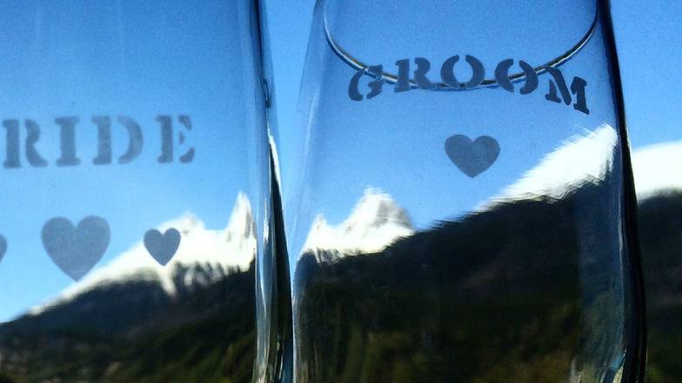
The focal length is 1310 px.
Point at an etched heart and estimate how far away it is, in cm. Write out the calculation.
Position in the image: (76, 243)
Endpoints: (44, 247), (110, 241)
Span in pixels = sqrt((110 - 44)^2 + (247 - 241)^2) = 66 px
Real span ≈ 1.1 cm
Distance = focal length * real span / span in pixels = 1310 * 1.1 / 66 = 21.8 cm
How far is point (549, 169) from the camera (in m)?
0.25
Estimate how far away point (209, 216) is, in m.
0.22
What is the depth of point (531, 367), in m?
0.24
